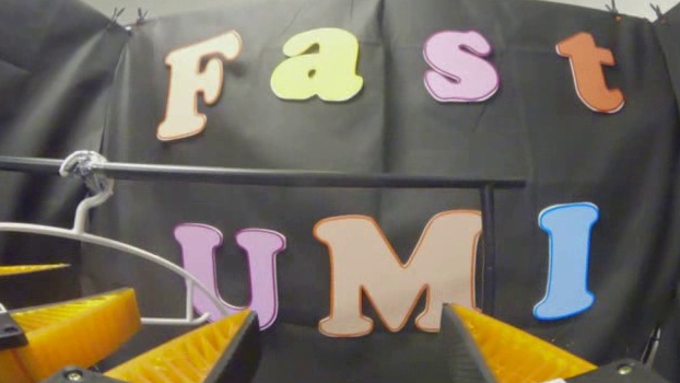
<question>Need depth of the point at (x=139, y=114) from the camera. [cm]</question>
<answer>~93.1 centimetres</answer>
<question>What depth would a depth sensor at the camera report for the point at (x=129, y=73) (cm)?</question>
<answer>~98.9 centimetres</answer>
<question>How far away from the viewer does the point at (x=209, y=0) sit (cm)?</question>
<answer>~109.9 centimetres</answer>
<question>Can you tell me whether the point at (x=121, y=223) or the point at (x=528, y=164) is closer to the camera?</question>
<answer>The point at (x=528, y=164)</answer>
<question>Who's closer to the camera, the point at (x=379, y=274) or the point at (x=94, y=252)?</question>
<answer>The point at (x=379, y=274)</answer>
